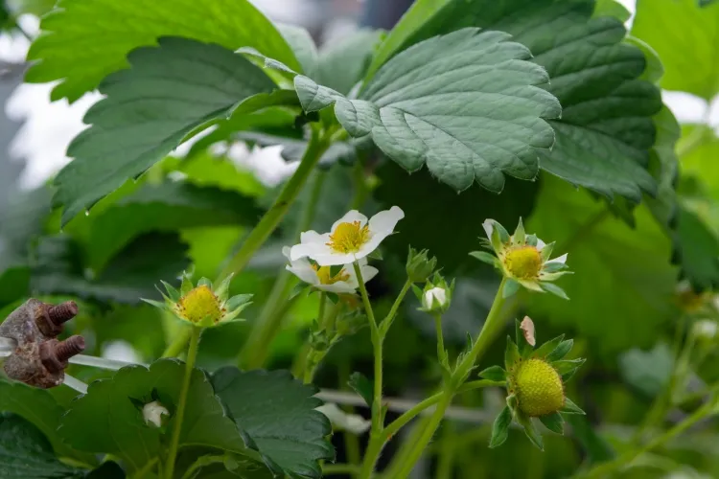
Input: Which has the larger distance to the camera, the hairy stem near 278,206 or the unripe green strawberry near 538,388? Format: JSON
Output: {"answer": "hairy stem"}
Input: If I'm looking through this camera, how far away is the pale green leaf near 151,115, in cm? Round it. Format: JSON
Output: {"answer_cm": 31}
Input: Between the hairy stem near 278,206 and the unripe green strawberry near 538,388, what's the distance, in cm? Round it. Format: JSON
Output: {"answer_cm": 10}
